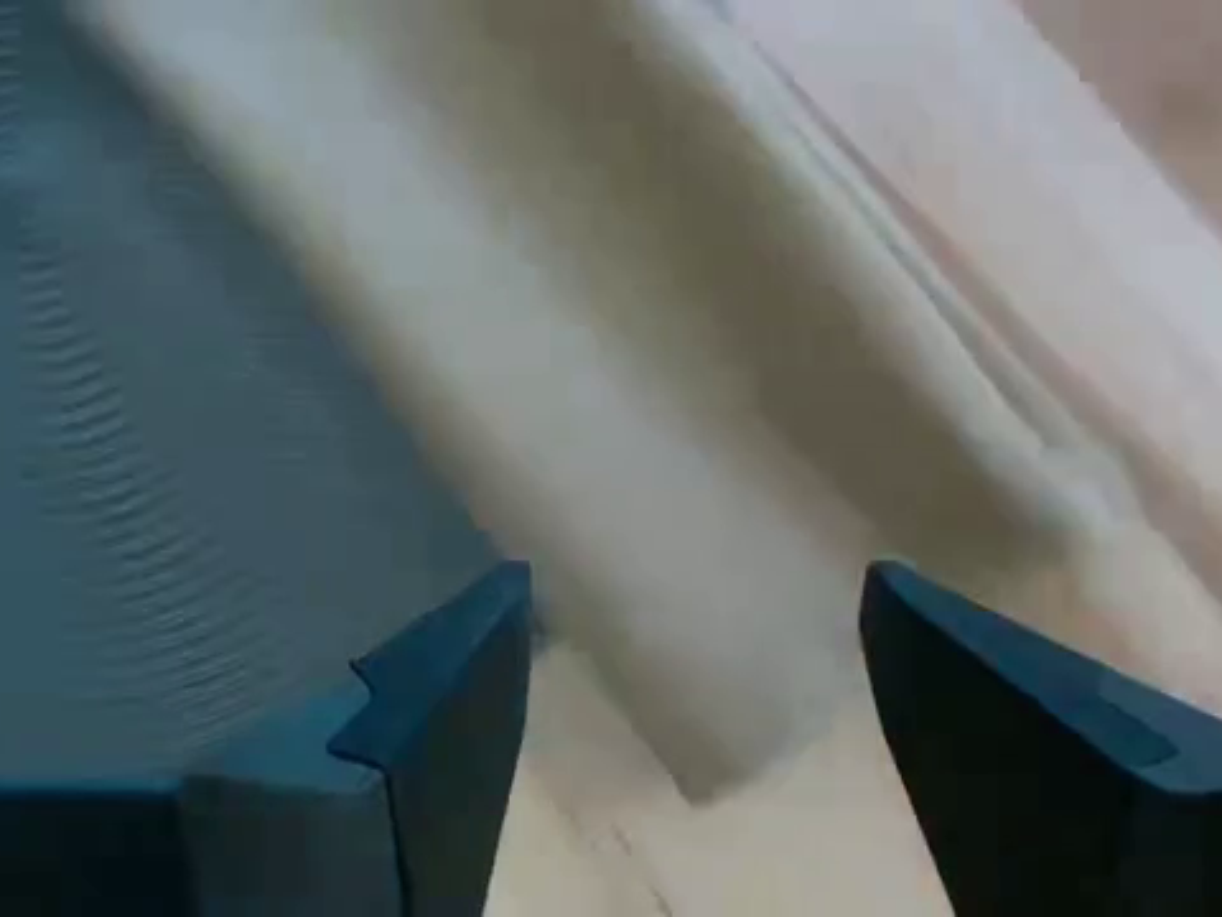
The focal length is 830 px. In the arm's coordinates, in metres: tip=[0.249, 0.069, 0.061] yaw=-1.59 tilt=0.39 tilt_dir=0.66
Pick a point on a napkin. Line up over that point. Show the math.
Napkin: at (709, 513)
Where the gripper would land: (767, 523)
Offset right in the picture ≈ -0.013 m
Offset up in the picture ≈ 0.002 m
Picture right, in the arm's axes = (cos(yaw), sin(yaw)) = (cos(-1.59), sin(-1.59)) = (-0.019, -1.000)
Picture up, in the arm's axes = (-sin(yaw), cos(yaw)) = (1.000, -0.019)
Move = offset right × picture right + offset up × picture up = -0.013 × (-0.019, -1.000) + 0.002 × (1.000, -0.019) = (0.002, 0.013) m
Goal = tip + move = (0.249, 0.069) + (0.002, 0.013) = (0.251, 0.082) m
Distance to move = √(0.002² + 0.013²) = 0.013 m
Lined up to begin with (within 0.02 m)? 0.013 < 0.02, so yes
